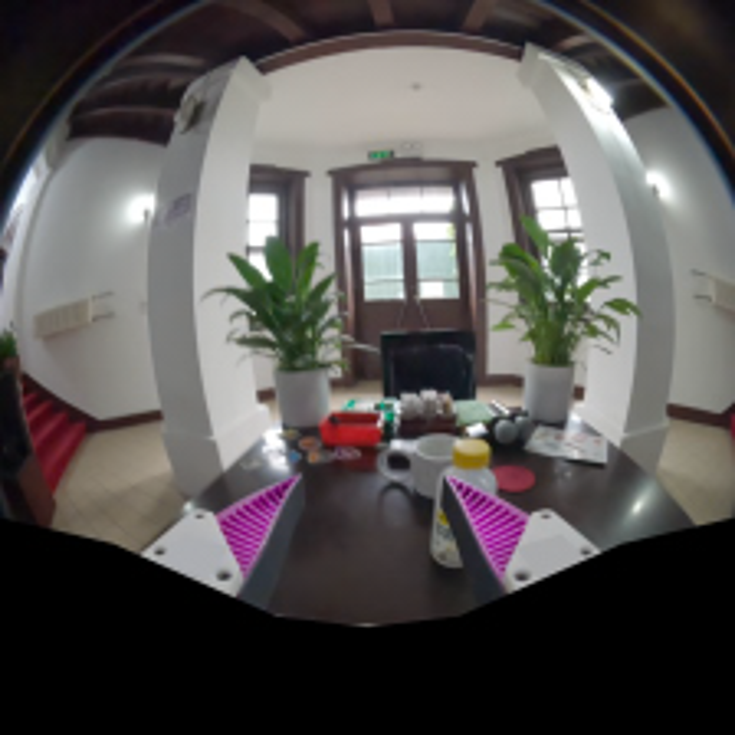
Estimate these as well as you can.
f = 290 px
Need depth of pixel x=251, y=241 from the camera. roughly 3.25 m
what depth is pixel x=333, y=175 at roughly 3.20 m
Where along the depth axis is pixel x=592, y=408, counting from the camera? roughly 1.26 m
